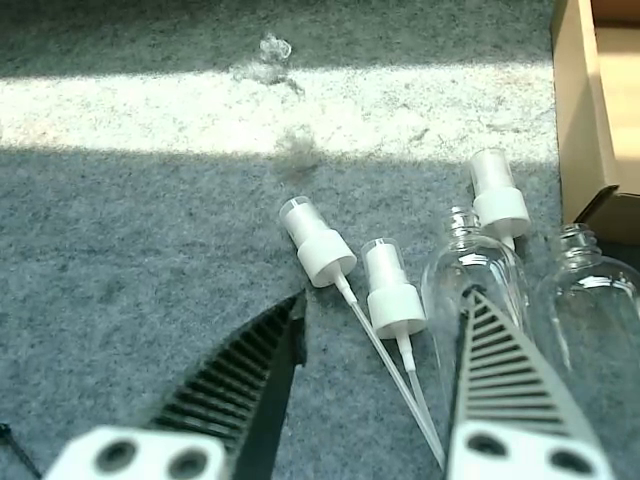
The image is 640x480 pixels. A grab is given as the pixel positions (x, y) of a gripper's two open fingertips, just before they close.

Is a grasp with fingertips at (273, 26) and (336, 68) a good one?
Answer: No

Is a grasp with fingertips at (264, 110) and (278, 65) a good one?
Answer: No

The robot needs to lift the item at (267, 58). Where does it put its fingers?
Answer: [[254, 94], [294, 35]]

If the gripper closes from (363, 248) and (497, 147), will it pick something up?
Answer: No

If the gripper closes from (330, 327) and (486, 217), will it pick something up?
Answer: Yes

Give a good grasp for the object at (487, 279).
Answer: [[340, 340], [485, 221]]

